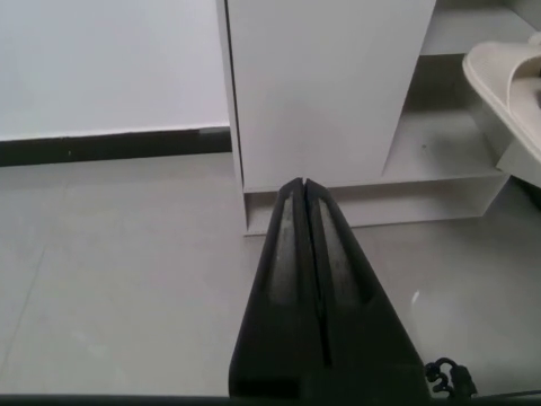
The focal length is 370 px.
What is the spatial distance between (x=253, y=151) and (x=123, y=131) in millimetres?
373

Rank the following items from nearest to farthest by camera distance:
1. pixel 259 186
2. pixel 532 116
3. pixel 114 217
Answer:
pixel 532 116 < pixel 259 186 < pixel 114 217

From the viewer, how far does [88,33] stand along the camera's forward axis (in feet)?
2.02

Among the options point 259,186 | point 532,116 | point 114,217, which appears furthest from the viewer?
point 114,217

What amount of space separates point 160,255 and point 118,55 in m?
0.36

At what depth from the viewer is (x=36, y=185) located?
0.76m

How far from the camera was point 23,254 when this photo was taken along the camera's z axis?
0.67 meters

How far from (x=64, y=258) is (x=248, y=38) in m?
0.52

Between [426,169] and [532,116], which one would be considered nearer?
[532,116]

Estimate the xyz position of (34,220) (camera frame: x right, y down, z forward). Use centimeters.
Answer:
(-46.1, 3.4, 70.7)

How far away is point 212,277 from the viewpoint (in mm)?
640

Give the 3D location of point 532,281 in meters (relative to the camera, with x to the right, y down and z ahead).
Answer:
(0.476, 0.143, 0.652)

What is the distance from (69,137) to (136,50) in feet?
0.81

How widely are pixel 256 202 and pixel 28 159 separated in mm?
500

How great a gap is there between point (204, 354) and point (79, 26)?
0.57 meters

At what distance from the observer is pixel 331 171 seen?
0.58m

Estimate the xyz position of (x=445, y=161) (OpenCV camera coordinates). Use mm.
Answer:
(308, -72, 639)

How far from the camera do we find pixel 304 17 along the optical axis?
1.290 feet

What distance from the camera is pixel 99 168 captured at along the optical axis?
0.79 meters

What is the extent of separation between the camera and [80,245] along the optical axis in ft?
2.22

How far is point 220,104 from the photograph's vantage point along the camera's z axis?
741 mm

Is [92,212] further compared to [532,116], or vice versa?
[92,212]
